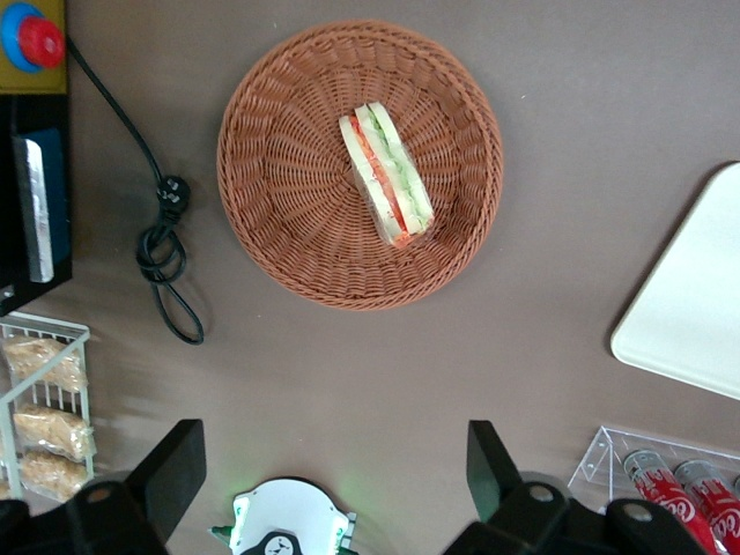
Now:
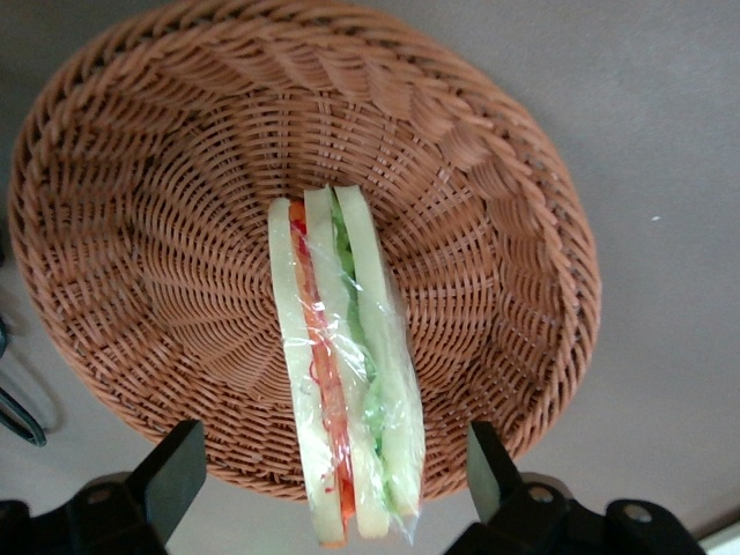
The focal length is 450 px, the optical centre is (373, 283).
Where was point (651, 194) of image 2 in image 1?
[516, 84]
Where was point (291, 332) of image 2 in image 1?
[360, 163]
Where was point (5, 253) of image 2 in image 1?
[189, 200]
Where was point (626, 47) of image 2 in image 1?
[481, 20]
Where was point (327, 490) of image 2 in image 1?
[391, 217]
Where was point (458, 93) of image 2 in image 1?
[413, 43]
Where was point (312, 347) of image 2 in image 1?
[372, 167]
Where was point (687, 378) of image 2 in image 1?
[574, 186]
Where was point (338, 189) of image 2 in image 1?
[369, 105]
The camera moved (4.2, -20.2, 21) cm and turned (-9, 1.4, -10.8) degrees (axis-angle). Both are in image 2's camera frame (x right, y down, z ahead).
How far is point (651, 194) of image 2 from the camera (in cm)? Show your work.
Same point in image 1: (516, 84)
Lens distortion: small
Corrected for the turn = (516, 84) rotated by (9, -1.4, 10.8) degrees = (559, 28)
Shift in y = 28 - 194 = -166 px
Pixels from centre = 28 - 283 = -255 px
Depth = (focal length * move down - pixels from centre * move ahead) / shift = (450 * (-20.2) - (-255) * 21) / (-166) = (-9090 - (-5355)) / (-166) = -3735 / (-166) = 22.5 cm
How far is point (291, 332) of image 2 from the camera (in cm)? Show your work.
Same point in image 1: (360, 163)
Lens distortion: small
Corrected for the turn = (360, 163) rotated by (9, -1.4, 10.8) degrees = (379, 82)
Shift in y = 82 - 332 = -250 px
Pixels from centre = 82 - 283 = -201 px
Depth = (focal length * move down - pixels from centre * move ahead) / shift = (450 * (-20.2) - (-201) * 21) / (-250) = (-9090 - (-4221)) / (-250) = -4869 / (-250) = 19.5 cm
